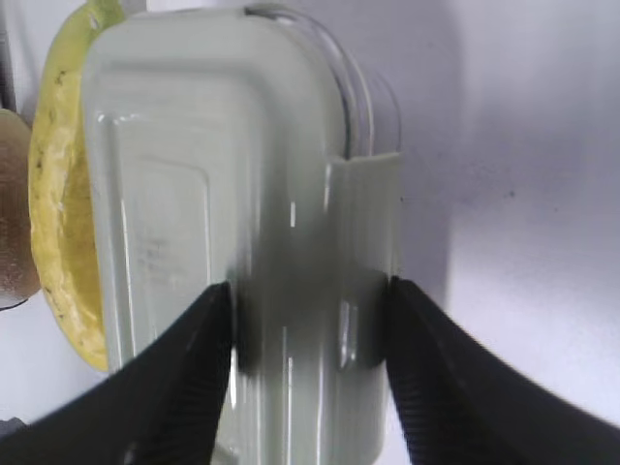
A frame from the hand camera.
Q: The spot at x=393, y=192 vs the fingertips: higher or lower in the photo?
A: Higher.
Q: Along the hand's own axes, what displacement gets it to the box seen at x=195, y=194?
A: 1.1 inches left, 1.2 inches up and 0.3 inches forward.
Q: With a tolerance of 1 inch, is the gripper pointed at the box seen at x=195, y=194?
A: No.
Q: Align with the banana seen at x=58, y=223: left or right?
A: Left.
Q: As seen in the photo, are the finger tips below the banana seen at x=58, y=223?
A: Yes.
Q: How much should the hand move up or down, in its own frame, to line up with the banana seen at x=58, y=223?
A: 1.0 inches down.
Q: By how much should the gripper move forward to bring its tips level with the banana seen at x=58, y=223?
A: 4.4 inches.
